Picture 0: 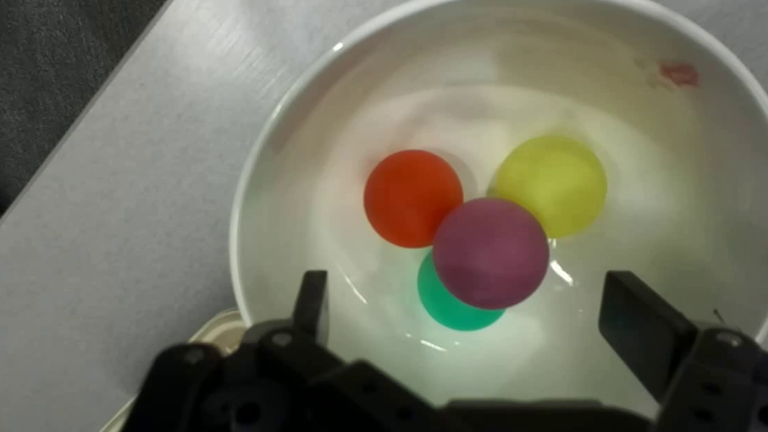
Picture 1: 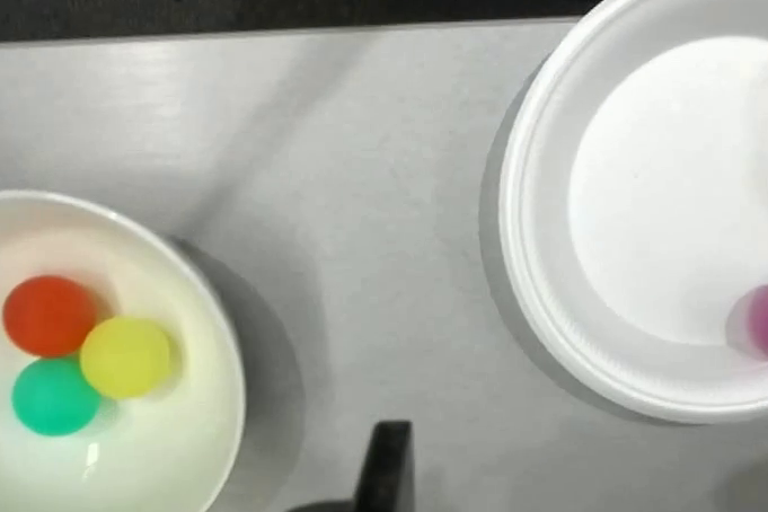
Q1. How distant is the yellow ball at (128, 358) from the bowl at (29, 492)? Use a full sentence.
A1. Going straight from the bowl at (29, 492) to the yellow ball at (128, 358) covers 87 millimetres.

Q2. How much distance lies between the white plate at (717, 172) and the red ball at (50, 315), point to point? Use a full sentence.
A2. The distance separating the white plate at (717, 172) and the red ball at (50, 315) is roughly 337 millimetres.

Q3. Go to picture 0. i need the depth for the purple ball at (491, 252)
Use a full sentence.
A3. Along the camera's viewing axis, the purple ball at (491, 252) is 181 millimetres out.

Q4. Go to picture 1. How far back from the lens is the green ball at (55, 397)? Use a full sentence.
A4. The camera sees the green ball at (55, 397) at a depth of 400 millimetres.

